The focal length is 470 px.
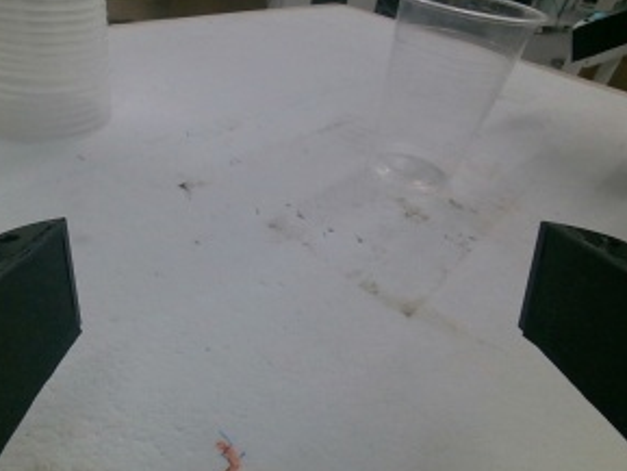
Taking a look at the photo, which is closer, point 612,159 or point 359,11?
point 612,159

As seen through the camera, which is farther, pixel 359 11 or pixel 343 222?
pixel 359 11

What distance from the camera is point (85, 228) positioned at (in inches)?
7.40

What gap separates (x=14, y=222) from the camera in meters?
0.181

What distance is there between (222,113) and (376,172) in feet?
0.354

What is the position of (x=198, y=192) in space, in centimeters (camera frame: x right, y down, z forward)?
(-5.7, -2.1, 22.7)

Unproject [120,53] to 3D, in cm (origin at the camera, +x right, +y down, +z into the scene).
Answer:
(-15.5, -14.6, 36.0)

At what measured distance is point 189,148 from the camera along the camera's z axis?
0.259 m

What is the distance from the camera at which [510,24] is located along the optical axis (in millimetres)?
214

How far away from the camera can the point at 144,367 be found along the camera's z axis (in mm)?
143

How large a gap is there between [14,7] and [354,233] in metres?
0.185

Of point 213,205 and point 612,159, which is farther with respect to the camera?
point 612,159

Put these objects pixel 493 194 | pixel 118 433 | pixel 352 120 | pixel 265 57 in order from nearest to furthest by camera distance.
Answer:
pixel 118 433 → pixel 493 194 → pixel 352 120 → pixel 265 57

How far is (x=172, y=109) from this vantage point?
0.296 m

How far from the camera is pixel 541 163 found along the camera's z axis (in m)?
0.339

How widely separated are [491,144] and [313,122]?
129 mm

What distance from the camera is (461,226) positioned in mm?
251

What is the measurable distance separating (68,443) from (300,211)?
5.66 inches

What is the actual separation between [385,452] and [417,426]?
0.051ft

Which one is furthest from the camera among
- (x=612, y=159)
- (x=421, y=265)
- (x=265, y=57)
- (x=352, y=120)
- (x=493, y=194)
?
(x=265, y=57)

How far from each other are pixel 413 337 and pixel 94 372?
0.112 metres

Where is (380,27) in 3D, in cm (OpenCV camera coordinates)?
(8.1, -25.8, 59.3)

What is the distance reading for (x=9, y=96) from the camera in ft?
0.709
